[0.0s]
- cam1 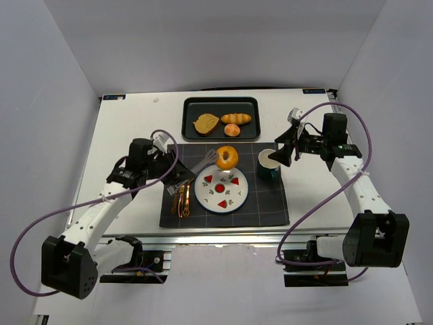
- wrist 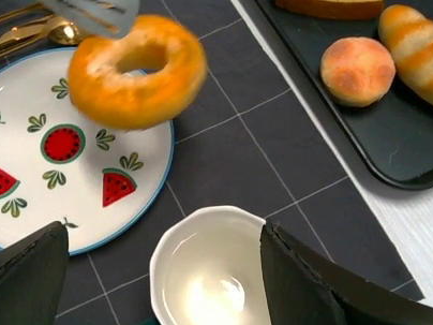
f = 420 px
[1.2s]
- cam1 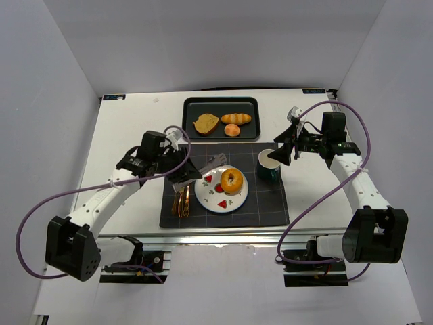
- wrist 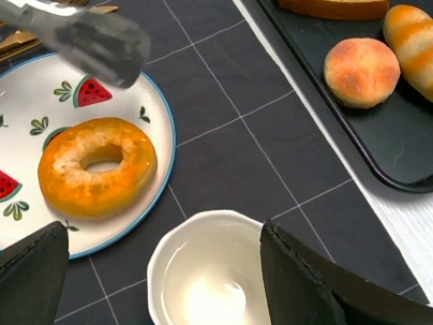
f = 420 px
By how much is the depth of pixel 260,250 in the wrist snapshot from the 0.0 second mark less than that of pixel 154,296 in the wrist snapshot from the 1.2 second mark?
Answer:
7.6cm.
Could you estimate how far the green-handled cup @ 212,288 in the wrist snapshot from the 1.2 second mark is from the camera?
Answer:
Approx. 32.0cm.
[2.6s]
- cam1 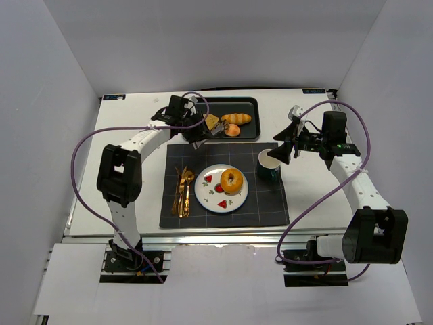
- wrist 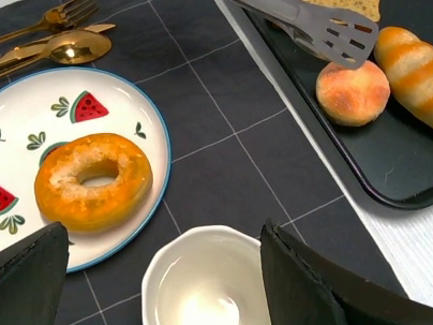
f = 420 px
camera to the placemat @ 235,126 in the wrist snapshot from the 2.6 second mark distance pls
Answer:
Approx. 40.2cm.
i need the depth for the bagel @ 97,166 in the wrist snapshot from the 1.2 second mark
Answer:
Approx. 34.6cm.
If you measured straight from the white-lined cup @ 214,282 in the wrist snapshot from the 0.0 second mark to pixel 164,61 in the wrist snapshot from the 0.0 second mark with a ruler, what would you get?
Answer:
Approx. 17.0cm.
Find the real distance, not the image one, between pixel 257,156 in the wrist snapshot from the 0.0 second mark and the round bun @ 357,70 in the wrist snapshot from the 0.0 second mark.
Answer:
Approx. 11.2cm.
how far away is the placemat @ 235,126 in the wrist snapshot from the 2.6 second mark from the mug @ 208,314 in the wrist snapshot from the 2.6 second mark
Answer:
Approx. 17.4cm.
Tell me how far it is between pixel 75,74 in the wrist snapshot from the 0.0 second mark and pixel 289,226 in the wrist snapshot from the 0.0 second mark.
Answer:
Approx. 20.6cm.
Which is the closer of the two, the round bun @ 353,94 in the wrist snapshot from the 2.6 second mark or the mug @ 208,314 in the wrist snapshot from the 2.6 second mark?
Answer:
The mug.
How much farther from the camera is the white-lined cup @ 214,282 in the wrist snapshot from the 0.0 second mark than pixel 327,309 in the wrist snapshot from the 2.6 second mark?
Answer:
23.8cm.
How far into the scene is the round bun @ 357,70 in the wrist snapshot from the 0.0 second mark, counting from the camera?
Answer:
Approx. 37.7cm.
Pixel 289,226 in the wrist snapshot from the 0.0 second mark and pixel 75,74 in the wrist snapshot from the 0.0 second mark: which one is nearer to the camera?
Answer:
Pixel 75,74 in the wrist snapshot from the 0.0 second mark.
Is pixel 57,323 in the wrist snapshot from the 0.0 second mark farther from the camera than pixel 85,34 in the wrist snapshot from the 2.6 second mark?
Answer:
No.
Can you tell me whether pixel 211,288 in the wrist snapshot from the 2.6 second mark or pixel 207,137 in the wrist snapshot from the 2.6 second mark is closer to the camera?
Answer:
Pixel 211,288 in the wrist snapshot from the 2.6 second mark.
